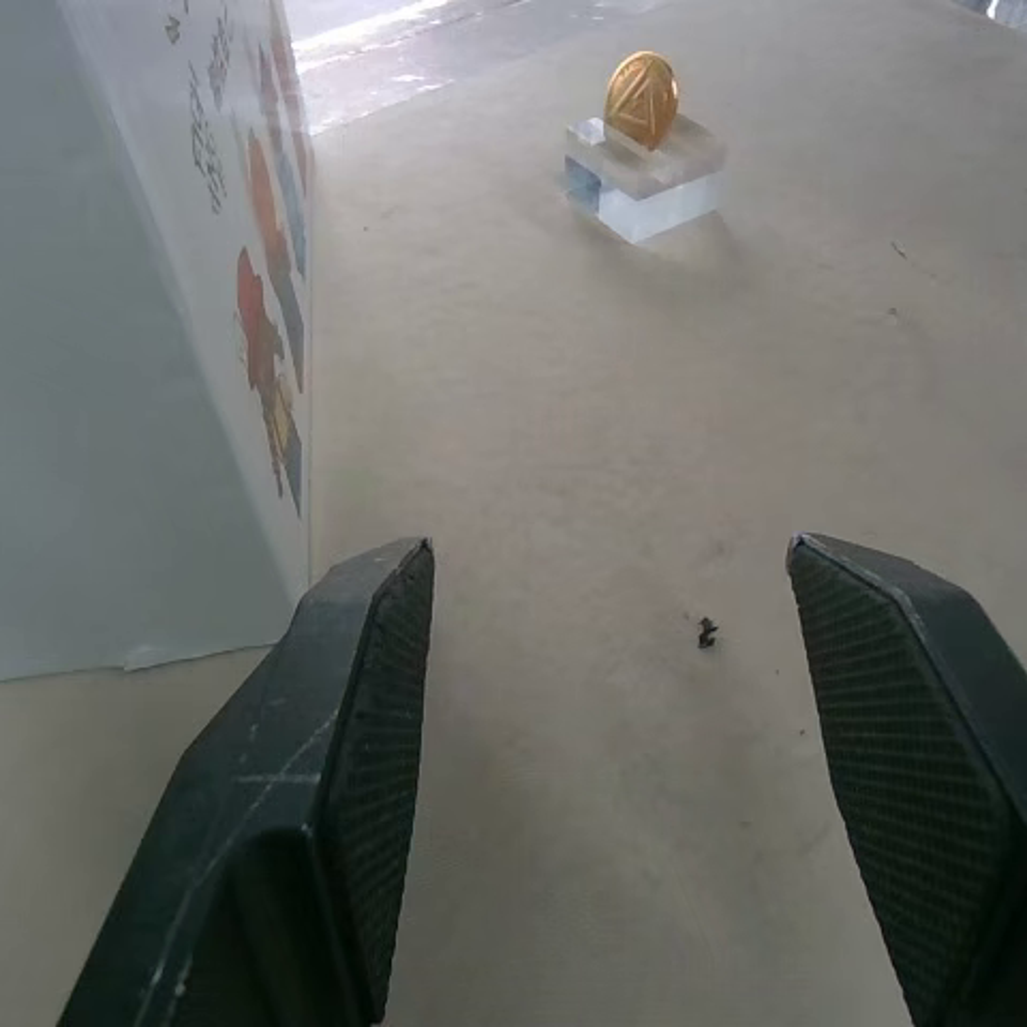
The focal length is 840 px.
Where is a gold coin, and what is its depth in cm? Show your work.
Position in the image: (642, 90)
Edges: (622, 133), (666, 60)
Size in pixels = √((666 - 622)² + (133 - 60)²) = 85 px
Actual size ≈ 2.1 cm
Distance = focal length × actual size / size in pixels = 840 × 2.1 / 85 = 20.8 cm
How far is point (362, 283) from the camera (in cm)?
20.5
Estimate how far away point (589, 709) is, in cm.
12.4
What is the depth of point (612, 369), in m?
0.18
